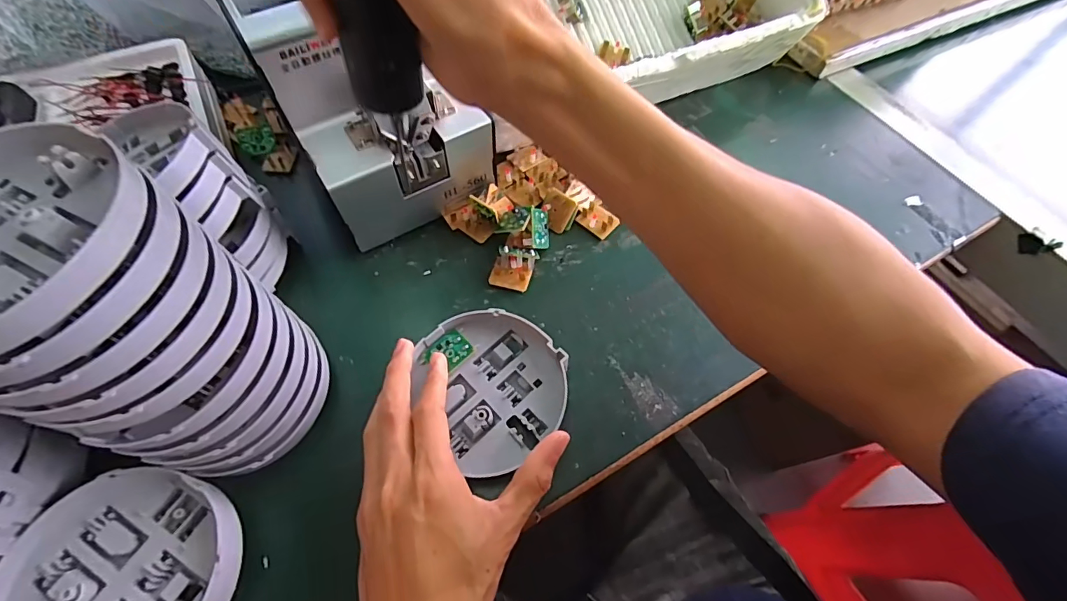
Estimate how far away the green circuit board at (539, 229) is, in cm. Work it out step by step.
Endpoints: (538, 208), (540, 249)
Real span ≈ 3.2 cm
Span in the image = √((540 - 538)² + (249 - 208)²) = 41 px
Focal length ≈ 460 px
Distance = focal length × real span / span in the image = 460 × 3.2 / 41 = 35.9 cm
